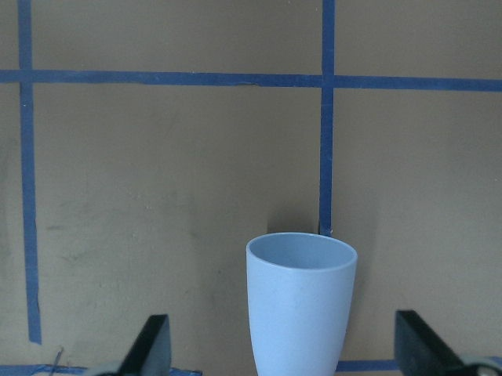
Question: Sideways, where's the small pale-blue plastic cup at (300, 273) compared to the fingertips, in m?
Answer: The arm's lateral step to align the jaws with the small pale-blue plastic cup at (300, 273) is 0.017 meters to the right.

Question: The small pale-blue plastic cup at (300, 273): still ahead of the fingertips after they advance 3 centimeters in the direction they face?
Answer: yes

